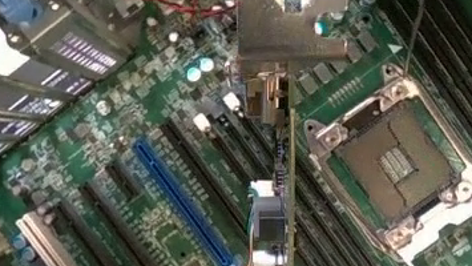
The side of the image the green motherboard located at (176, 80) must move toward to reach the processor chip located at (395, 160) is the right.
In image terms, the vertical direction the green motherboard located at (176, 80) must move to reach the processor chip is down.
